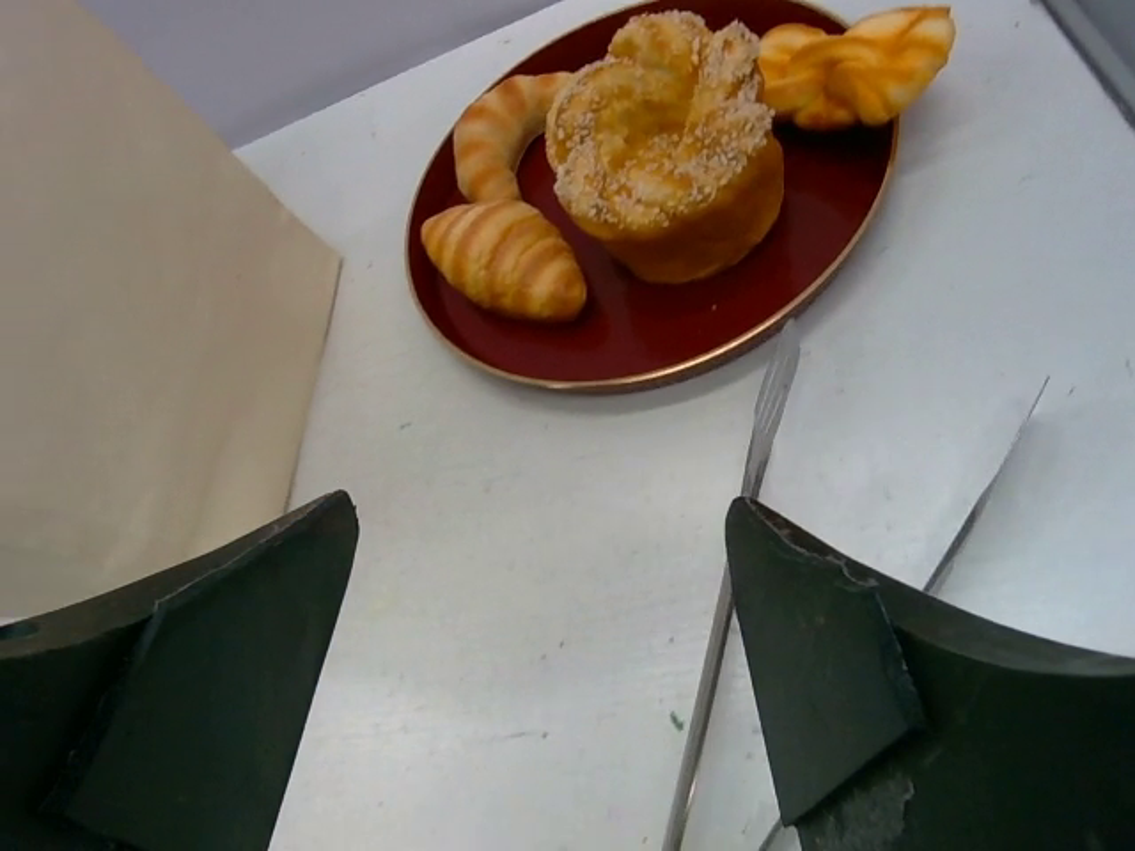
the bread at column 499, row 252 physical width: 6cm
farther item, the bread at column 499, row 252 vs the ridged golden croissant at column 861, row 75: the bread
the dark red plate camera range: 38cm
